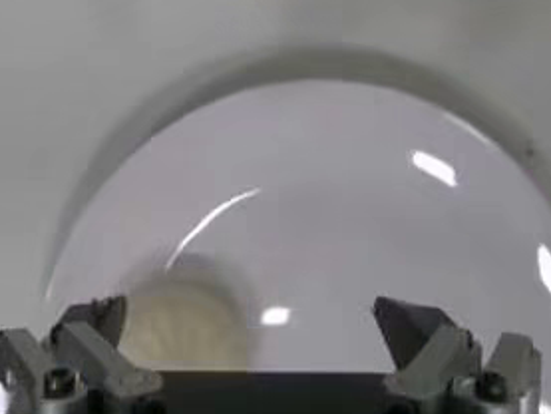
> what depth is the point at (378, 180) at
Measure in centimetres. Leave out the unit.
38.5
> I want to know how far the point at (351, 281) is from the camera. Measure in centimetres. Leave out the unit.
39.3
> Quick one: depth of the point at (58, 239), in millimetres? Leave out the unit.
373
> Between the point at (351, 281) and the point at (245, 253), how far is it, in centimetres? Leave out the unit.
6.5
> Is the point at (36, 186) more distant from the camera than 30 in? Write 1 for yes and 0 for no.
0
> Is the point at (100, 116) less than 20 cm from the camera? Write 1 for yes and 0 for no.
0
